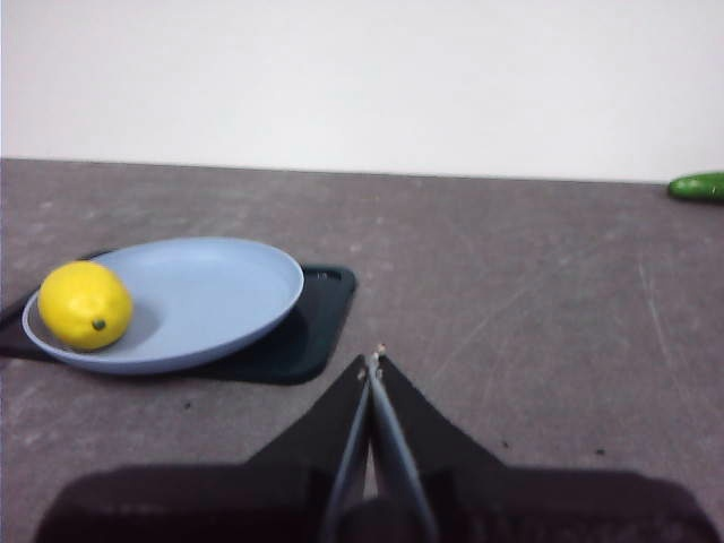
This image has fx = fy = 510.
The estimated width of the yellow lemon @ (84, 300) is 6.5 cm.
